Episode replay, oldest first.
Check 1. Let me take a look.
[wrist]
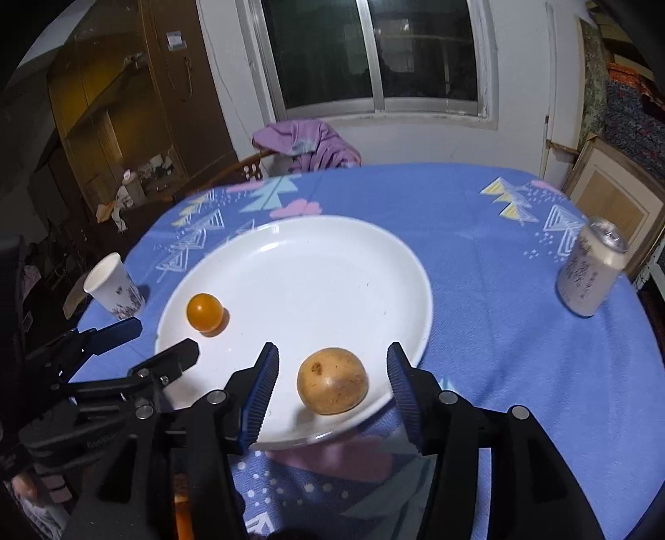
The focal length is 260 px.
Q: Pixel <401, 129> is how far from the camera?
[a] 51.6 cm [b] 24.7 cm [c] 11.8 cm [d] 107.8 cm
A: d
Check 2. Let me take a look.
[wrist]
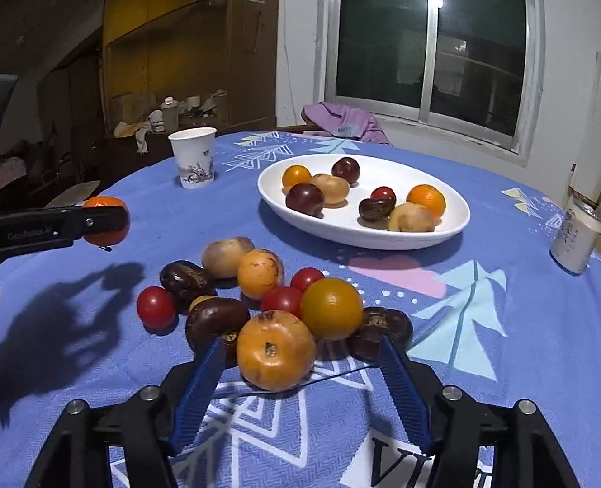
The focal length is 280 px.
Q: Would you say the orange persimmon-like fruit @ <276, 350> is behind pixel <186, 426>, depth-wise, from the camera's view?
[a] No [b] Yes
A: b
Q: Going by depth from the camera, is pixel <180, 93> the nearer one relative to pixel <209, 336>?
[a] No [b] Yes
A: a
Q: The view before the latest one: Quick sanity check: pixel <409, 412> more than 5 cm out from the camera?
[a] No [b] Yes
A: b
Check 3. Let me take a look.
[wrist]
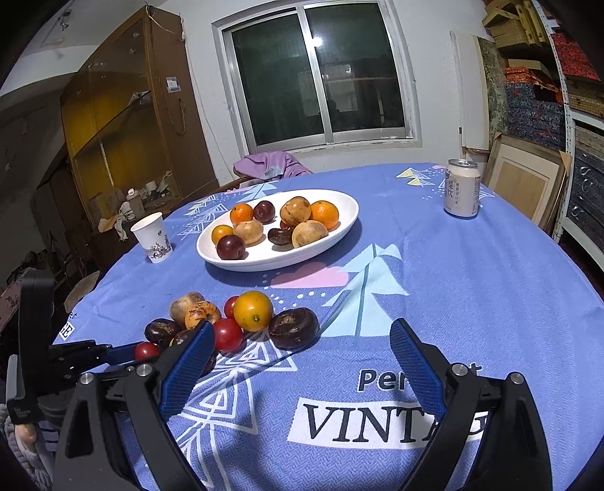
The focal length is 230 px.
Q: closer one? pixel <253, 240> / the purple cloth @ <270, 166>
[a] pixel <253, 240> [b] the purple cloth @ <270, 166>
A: a
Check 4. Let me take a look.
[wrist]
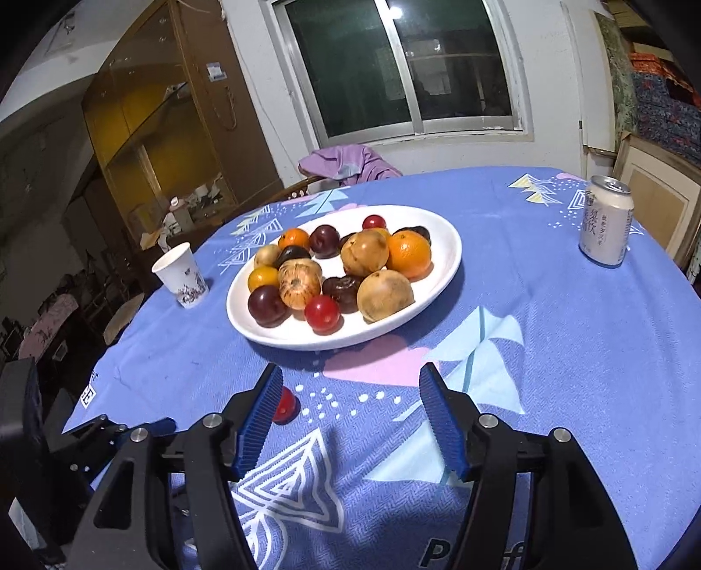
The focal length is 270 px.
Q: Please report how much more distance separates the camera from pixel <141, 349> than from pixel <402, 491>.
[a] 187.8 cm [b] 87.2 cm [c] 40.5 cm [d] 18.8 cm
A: d
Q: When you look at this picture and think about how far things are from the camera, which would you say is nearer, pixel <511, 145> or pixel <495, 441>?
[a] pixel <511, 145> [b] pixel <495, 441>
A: b
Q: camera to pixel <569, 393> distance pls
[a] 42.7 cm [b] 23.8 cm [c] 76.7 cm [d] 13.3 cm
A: d
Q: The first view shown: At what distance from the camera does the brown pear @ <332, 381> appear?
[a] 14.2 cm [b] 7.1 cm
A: a
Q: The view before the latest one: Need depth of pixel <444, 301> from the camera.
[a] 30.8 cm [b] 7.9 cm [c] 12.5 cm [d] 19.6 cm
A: d
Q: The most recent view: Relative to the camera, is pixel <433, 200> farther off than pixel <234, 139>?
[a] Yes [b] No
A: b
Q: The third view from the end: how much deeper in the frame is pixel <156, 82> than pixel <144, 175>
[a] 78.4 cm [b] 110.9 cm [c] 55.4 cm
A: b
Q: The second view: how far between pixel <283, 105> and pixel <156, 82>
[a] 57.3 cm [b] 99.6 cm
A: b
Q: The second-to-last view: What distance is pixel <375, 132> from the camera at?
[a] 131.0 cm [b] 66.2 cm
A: a
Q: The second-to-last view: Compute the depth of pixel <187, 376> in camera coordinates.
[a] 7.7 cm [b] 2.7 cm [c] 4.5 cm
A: a
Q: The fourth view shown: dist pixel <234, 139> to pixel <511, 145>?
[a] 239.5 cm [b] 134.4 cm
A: b
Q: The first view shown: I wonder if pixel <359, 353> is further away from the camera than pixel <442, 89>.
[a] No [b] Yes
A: a
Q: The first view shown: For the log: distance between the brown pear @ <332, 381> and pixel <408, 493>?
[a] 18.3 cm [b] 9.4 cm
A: b
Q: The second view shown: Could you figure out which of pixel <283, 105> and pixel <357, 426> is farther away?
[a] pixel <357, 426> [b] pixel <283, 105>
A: b
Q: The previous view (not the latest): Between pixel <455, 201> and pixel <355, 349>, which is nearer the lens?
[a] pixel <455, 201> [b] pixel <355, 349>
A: b
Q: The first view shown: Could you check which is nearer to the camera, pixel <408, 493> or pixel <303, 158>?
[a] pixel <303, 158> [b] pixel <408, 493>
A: b
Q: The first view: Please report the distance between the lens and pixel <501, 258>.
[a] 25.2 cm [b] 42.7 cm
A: a
